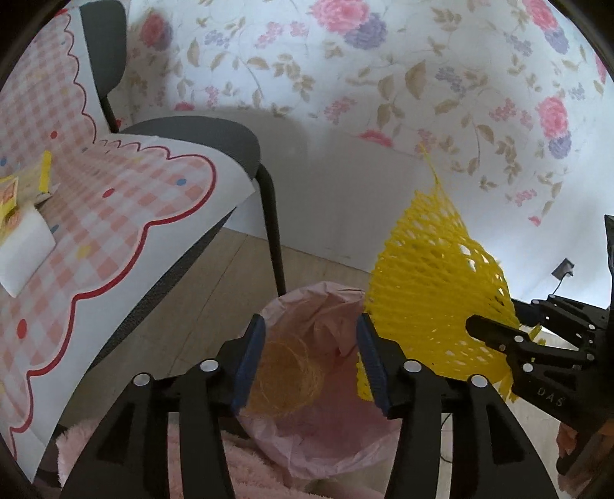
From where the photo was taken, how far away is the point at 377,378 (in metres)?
0.078

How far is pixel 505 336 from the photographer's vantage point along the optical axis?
0.111m

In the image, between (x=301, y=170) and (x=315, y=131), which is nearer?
(x=315, y=131)

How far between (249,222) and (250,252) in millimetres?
97

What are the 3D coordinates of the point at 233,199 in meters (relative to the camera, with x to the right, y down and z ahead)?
(-0.064, -0.053, 0.189)

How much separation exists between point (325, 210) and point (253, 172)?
1.322 ft

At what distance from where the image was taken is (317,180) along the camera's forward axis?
21.52 inches

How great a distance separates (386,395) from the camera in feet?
0.217

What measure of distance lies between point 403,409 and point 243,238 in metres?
0.749

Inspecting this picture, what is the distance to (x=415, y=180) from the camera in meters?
0.469

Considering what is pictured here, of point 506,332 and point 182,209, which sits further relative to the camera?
point 182,209

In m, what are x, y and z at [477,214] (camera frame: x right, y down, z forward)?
(0.416, -0.116, 0.468)

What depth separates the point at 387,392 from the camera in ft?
0.219

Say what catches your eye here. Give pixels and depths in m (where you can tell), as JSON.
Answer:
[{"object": "grey chair", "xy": [215, 134], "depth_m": 0.226}, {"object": "pink-lined trash bin", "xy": [307, 434], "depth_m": 0.252}, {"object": "orange net ball", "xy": [284, 380]}]

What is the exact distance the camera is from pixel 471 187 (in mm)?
428

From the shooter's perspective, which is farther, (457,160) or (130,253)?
(457,160)

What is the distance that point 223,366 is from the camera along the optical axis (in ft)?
0.248

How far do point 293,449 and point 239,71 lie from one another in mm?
661
